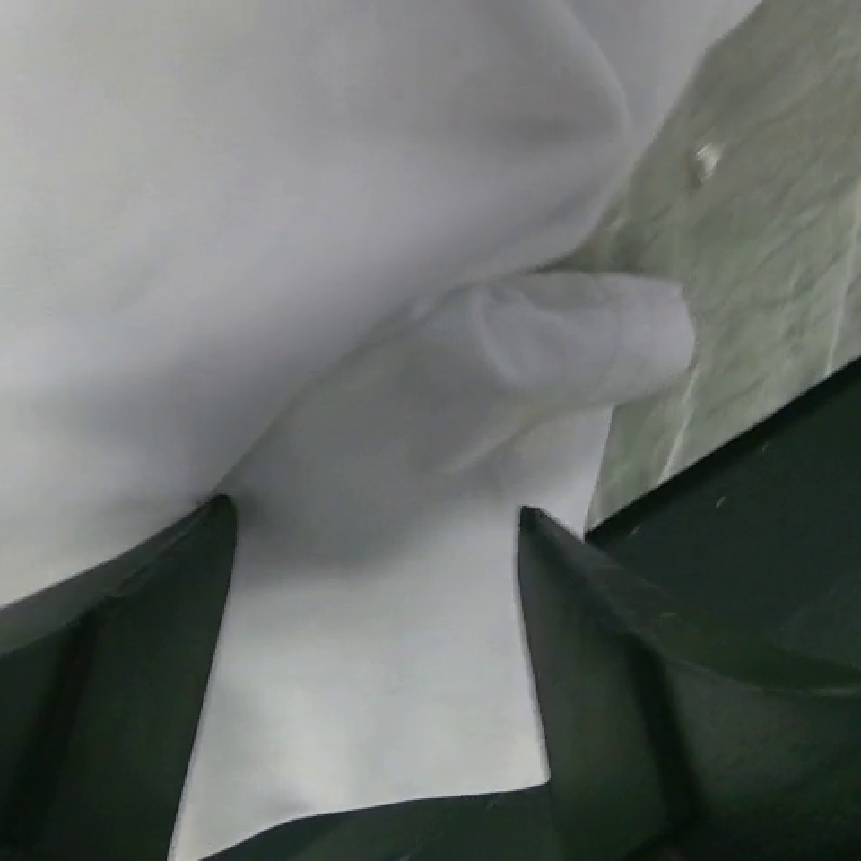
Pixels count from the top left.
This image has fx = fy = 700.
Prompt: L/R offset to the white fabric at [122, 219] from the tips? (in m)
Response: 0.042 m to the left

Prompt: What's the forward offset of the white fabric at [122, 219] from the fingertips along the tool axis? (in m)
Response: About 0.023 m

